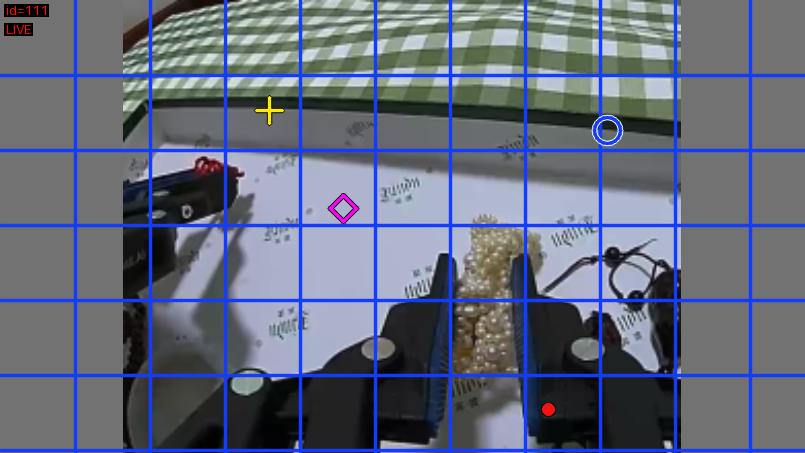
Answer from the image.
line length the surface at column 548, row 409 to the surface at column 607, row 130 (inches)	4.6
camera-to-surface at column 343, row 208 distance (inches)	7.6
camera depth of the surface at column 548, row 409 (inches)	2.5
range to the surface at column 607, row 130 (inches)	5.6
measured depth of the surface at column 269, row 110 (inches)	8.1
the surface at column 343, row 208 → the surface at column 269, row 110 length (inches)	2.6
